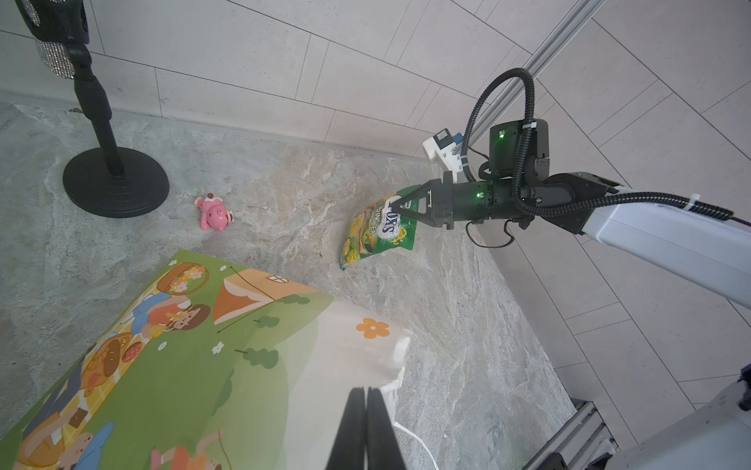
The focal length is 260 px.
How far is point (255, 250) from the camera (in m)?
0.43
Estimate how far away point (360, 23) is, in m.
0.47
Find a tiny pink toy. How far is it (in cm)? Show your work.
Pixel: (217, 217)
Edges: (208, 193), (219, 231)
Apparent size = sqrt((219 - 208)^2 + (231 - 193)^2) = 40 px
Actual size: about 5.9 cm
Distance from the camera = focal length * actual size / apparent size = 260 * 5.9 / 40 = 38.4 cm
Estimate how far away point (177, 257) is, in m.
0.31
